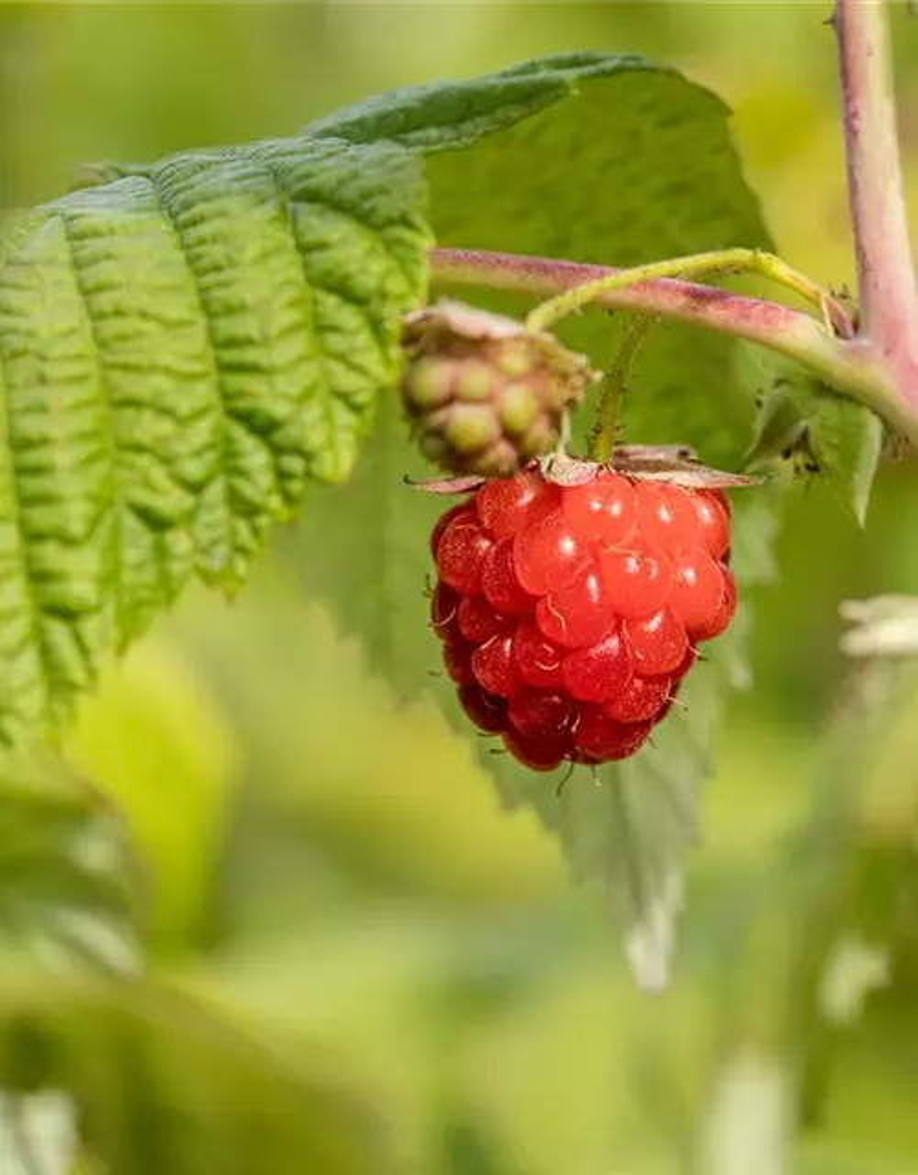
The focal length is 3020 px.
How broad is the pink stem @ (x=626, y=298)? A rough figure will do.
3 millimeters.
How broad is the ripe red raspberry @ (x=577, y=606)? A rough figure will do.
20 millimeters.
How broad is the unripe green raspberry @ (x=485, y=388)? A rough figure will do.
10 millimeters.
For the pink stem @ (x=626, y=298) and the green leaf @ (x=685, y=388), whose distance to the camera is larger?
The green leaf.
